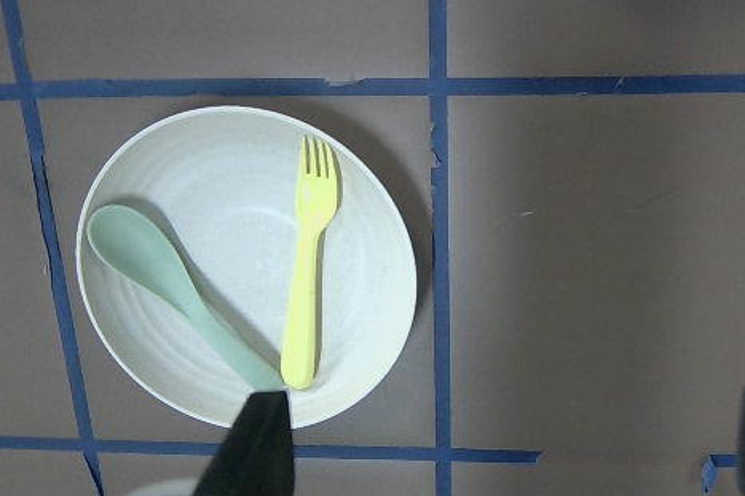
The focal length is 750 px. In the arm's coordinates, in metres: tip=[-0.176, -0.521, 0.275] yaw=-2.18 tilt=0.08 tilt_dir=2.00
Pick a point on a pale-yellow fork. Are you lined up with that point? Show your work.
Pale-yellow fork: pixel (307, 265)
Going straight down, the gripper lands at: (509, 164)
Gap right in the picture ≈ -0.119 m
Gap up in the picture ≈ -0.057 m
Picture right, in the arm's axes = (cos(yaw), sin(yaw)) = (cos(-2.18), sin(-2.18)) = (-0.572, -0.820)
Picture up, in the arm's axes = (-sin(yaw), cos(yaw)) = (0.820, -0.572)
Move = gap right × picture right + gap up × picture up = -0.119 × (-0.572, -0.820) + (-0.057) × (0.820, -0.572) = (0.021, 0.130) m
Goal = tip + move = (-0.176, -0.521) + (0.021, 0.130) = (-0.155, -0.391) m
Distance to move = √(0.021² + 0.130²) = 0.132 m
Lined up (within 0.02 m)? 0.132 ≥ 0.02, so no
